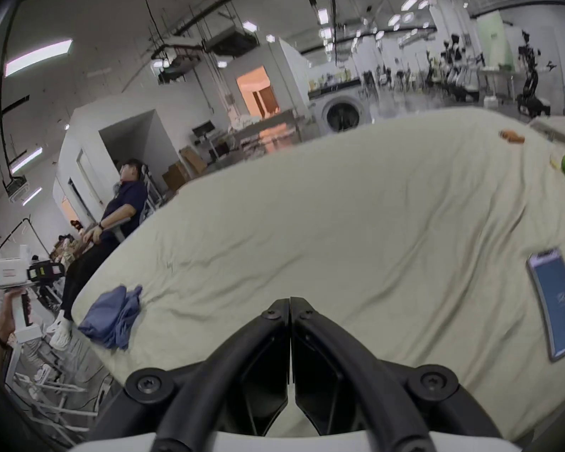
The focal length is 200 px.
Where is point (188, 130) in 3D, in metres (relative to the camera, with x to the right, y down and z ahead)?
(-2.978, -2.931, 5.440)

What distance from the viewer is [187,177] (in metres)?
5.385

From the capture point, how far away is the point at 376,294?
0.780 feet

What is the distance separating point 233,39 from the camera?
3.967 meters

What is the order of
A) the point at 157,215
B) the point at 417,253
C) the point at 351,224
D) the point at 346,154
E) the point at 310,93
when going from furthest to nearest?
the point at 310,93
the point at 157,215
the point at 346,154
the point at 351,224
the point at 417,253

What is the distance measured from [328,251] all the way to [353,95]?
2024 mm

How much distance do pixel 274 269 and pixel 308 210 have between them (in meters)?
0.171

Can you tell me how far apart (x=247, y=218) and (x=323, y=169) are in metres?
0.286

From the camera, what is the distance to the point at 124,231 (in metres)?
1.288

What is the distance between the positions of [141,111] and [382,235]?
6189mm

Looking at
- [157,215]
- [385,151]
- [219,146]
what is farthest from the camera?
[219,146]

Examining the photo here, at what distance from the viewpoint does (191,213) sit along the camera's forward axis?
2.574 feet

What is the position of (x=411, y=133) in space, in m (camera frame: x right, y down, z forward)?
(0.479, -0.342, 0.596)

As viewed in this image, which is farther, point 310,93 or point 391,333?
point 310,93

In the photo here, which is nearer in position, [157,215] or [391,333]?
[391,333]

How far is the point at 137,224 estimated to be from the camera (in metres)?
1.439

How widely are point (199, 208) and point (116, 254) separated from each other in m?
0.547

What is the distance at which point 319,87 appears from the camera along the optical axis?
1767mm

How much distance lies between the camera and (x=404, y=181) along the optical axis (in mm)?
394

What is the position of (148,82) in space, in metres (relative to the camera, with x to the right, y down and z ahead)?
(-4.338, -4.421, 4.368)

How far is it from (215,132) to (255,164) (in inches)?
233.82

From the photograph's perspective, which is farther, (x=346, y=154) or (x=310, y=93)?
(x=310, y=93)

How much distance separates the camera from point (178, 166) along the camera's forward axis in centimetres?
510.3
